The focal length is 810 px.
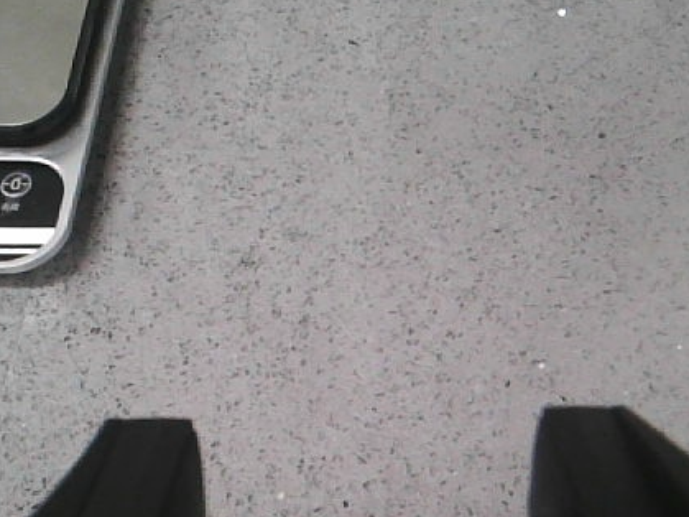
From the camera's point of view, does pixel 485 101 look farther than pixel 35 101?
Yes

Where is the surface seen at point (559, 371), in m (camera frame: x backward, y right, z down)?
(-0.307, 0.082, 0.043)

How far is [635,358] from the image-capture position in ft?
1.02

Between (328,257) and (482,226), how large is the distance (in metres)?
0.07

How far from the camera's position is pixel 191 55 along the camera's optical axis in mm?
392

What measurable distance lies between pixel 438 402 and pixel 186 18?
0.761ft

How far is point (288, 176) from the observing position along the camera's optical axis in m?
0.35

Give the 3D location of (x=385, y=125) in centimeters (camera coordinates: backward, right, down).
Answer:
(-37.0, 1.9, -6.1)

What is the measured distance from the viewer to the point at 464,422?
0.974 feet

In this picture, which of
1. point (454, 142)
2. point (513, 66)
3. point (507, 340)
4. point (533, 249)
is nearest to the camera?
point (507, 340)

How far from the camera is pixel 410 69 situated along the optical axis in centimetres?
38.8

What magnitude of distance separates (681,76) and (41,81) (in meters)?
0.29

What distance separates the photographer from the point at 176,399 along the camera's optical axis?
302 millimetres

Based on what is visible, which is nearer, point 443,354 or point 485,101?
point 443,354

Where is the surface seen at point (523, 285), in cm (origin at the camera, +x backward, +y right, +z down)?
(-32.7, 7.2, 1.1)

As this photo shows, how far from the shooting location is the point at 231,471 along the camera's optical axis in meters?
0.29

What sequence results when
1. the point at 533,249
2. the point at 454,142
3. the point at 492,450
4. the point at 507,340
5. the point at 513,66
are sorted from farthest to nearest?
the point at 513,66 → the point at 454,142 → the point at 533,249 → the point at 507,340 → the point at 492,450

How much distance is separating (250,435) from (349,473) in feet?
0.13

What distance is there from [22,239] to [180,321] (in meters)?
0.07

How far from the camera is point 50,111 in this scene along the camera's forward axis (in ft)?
1.07

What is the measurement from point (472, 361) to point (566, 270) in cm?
5.8

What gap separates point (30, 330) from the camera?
316 millimetres

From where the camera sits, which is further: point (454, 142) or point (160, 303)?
point (454, 142)
